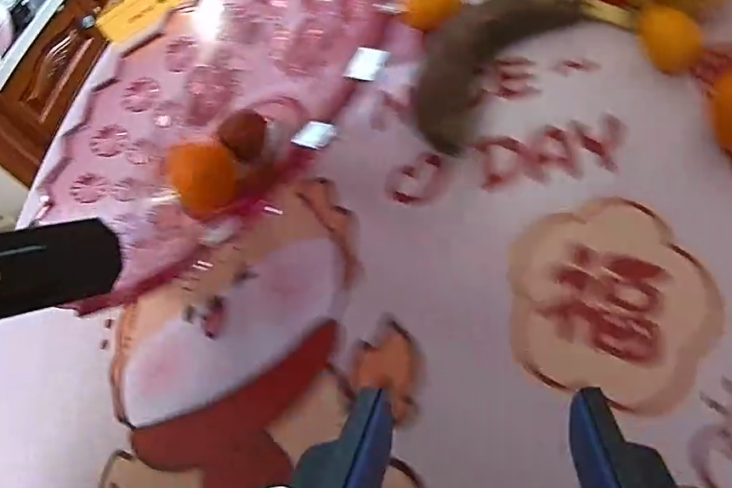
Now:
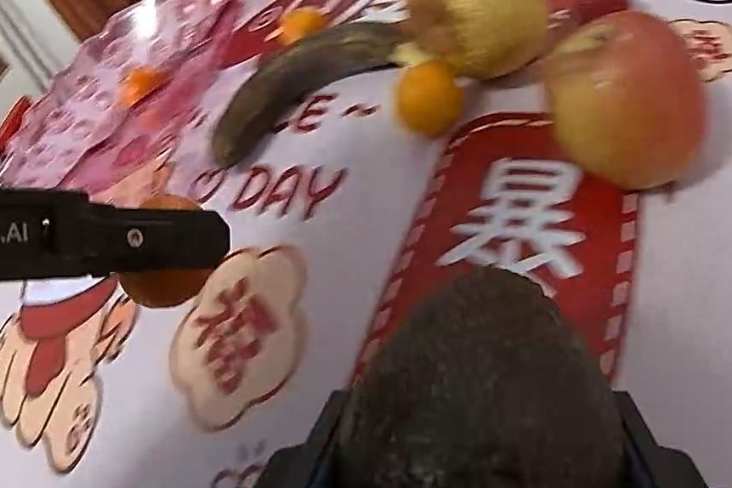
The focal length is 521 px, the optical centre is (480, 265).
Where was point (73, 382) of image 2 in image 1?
hidden
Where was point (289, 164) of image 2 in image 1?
[531, 129]
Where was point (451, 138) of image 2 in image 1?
[697, 73]
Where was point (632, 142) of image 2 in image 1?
out of view
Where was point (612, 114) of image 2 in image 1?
out of view
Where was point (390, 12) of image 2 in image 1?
out of view
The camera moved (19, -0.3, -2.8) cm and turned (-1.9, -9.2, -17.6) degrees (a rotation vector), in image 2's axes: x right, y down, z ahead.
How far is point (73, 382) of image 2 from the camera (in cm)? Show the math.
Same point in image 1: hidden, so can't triangulate
Estimated depth ≈ 23.5 cm
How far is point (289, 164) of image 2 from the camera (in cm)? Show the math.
Same point in image 1: (531, 129)
Lens distortion: too large to triangulate
Estimated depth ≈ 26.8 cm
